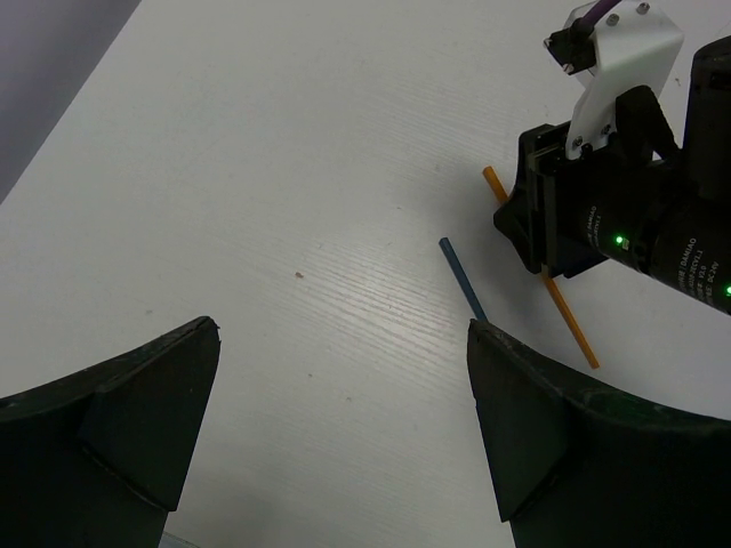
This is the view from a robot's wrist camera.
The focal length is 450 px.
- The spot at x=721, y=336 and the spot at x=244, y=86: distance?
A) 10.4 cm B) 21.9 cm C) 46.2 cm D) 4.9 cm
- C
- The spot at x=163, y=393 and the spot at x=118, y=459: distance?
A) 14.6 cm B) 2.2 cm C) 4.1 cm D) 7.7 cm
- B
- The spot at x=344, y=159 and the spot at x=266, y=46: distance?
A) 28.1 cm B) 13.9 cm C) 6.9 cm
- B
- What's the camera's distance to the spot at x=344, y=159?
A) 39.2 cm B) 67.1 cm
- A
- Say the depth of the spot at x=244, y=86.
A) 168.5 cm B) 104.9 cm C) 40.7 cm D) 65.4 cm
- C
